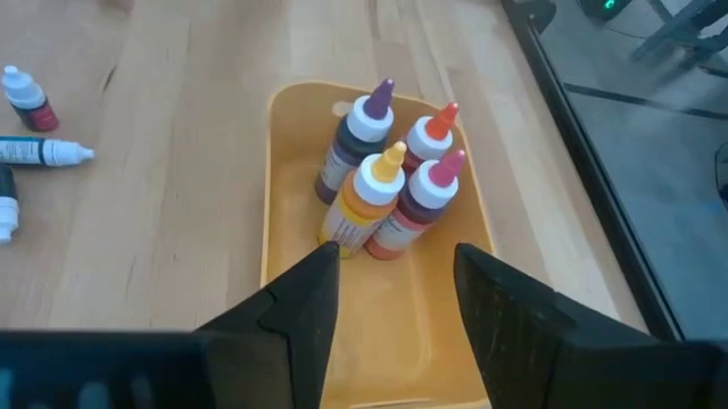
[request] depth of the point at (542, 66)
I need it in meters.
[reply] 0.497
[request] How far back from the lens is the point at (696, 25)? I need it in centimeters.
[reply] 283.4
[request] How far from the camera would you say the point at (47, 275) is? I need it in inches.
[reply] 8.3
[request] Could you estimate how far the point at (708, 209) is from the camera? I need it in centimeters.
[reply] 211.3
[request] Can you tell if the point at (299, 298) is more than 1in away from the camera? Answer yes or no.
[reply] Yes
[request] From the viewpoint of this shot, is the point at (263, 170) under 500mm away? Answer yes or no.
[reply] Yes
